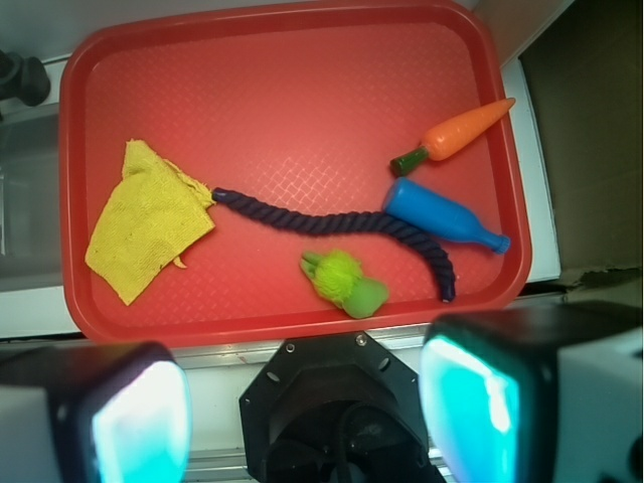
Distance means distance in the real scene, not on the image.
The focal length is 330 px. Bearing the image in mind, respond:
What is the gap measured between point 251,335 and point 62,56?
1.054 ft

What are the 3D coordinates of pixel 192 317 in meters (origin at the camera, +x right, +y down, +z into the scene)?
(-0.094, 0.059, 0.275)

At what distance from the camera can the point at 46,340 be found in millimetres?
276

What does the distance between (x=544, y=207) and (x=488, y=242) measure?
0.303 feet

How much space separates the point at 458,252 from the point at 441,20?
0.733 ft

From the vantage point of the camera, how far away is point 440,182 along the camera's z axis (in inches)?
11.55

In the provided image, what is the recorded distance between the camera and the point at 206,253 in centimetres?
27.9

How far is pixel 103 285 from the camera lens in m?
0.275

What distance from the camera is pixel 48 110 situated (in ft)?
0.947

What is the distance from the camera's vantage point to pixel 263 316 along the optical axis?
278mm

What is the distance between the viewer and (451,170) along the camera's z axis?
0.968 feet

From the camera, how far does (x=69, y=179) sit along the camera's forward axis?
0.270 m

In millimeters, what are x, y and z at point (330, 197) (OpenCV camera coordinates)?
(21, -42, 289)

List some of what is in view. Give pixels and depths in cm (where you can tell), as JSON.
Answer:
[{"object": "fuzzy green plush toy", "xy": [342, 283], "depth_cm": 25.3}, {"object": "tray", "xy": [282, 90], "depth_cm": 29.6}, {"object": "carrot", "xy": [462, 131], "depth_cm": 27.4}, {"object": "dark blue rope", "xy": [332, 222]}, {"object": "yellow cloth", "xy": [146, 222], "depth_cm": 27.0}, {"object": "blue bottle", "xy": [444, 216], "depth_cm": 25.9}]

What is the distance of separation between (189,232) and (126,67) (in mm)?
169
